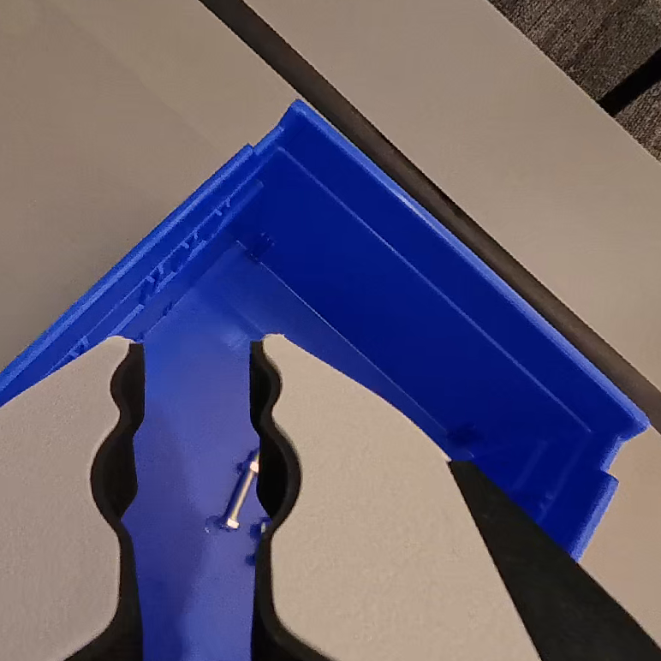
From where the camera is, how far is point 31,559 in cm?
7.3

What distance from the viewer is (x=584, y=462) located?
33.6 cm

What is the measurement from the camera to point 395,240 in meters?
0.335

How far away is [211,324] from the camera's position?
1.211 ft
